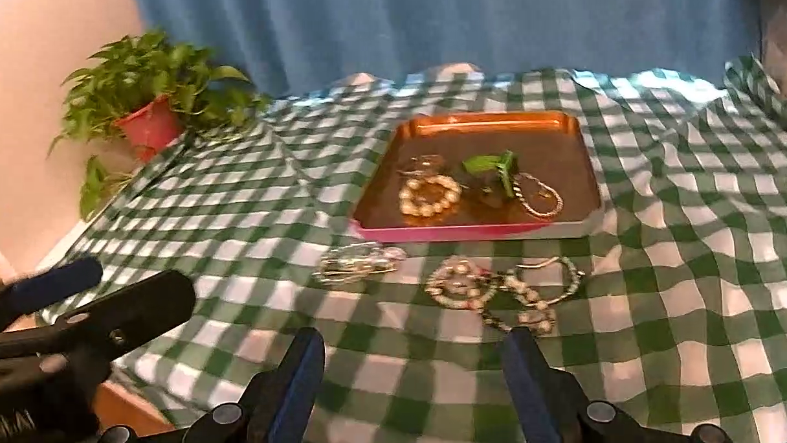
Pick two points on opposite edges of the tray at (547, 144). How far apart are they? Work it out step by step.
True size ≈ 25.5 cm
Edges: (370, 179), (593, 173)
Apparent size = √((593 − 370)² + (179 − 173)²) = 223 px
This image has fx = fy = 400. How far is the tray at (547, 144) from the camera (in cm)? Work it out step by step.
Distance = focal length × true size / apparent size = 400 × 25.5 / 223 = 45.7 cm
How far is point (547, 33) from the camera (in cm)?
56.4
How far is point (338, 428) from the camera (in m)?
0.236
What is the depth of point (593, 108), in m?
0.520
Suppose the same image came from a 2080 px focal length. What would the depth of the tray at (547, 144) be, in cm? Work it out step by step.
Distance = focal length × true size / apparent size = 2080 × 25.5 / 223 = 237.8 cm
